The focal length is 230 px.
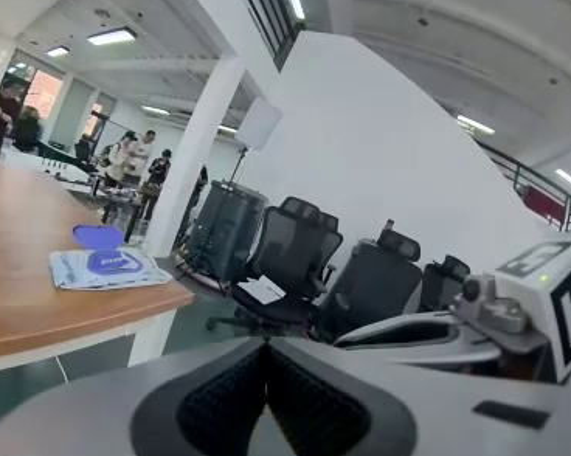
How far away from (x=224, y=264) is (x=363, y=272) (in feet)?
4.23

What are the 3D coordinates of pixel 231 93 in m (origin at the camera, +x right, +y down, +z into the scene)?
(-0.570, -1.487, 2.311)

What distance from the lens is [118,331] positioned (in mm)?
326

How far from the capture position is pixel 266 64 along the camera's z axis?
2.60 meters

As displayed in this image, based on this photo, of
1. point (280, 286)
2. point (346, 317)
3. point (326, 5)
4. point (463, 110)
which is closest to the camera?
point (346, 317)

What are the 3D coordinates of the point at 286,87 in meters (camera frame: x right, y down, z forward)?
(0.039, -1.929, 2.918)

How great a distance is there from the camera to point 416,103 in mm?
2502

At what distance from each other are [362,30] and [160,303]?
6.61 meters

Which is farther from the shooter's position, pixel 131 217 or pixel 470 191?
pixel 470 191

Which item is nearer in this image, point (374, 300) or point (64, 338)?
point (64, 338)

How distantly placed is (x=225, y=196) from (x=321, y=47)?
8.568 ft

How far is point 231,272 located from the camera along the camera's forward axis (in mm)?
2324

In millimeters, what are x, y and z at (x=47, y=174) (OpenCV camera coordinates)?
(-1050, -232, 723)

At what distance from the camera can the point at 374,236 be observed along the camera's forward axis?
259.0 cm

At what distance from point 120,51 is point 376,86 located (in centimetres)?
439.5

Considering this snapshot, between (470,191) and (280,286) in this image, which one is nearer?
(280,286)

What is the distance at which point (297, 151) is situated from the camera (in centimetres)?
282.9

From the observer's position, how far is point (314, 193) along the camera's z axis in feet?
9.04

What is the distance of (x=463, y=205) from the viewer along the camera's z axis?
2376 millimetres

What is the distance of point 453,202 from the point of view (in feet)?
7.88

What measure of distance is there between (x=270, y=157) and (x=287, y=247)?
1.50 meters

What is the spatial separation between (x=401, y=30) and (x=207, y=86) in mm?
4692

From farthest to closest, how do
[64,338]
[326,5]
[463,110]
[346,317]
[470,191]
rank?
[463,110] → [326,5] → [470,191] → [346,317] → [64,338]
